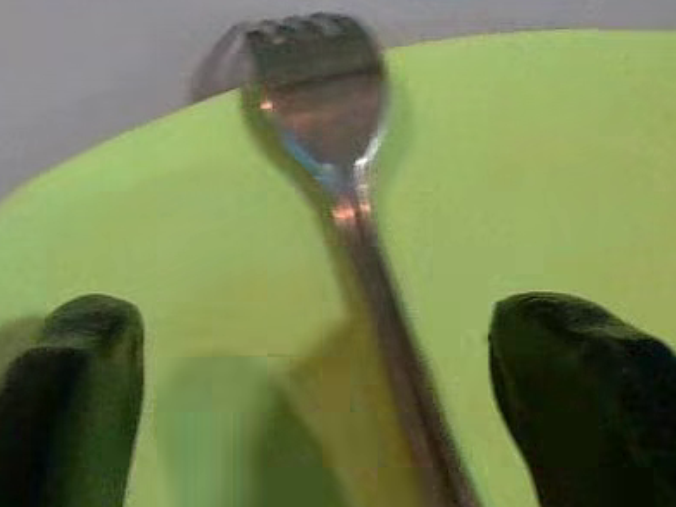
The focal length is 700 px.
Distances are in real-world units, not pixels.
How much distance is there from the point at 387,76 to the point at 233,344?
6.0cm

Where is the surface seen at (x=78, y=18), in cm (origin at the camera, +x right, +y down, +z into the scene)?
(-6.3, -5.8, 16.6)

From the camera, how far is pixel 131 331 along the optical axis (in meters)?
0.097

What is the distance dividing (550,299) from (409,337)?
2.4 cm

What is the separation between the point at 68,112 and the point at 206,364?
72 millimetres

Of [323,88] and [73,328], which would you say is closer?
[73,328]

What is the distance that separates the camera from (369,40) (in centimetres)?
14.2

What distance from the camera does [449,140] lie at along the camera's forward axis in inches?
5.36

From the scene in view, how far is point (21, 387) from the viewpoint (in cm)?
7.1

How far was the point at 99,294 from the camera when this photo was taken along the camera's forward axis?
113mm

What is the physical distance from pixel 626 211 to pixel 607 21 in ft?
0.210

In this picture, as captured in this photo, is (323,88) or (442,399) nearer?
(442,399)

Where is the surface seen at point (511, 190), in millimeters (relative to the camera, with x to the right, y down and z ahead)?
(32, -12, 133)

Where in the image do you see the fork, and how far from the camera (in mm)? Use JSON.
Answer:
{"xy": [381, 276], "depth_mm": 121}

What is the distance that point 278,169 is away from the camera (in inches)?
5.11

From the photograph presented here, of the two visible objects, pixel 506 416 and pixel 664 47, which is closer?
pixel 506 416

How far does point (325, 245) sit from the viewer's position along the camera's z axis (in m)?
0.124

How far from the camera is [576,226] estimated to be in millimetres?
131

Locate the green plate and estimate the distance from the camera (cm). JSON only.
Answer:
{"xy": [199, 257], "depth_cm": 12.0}
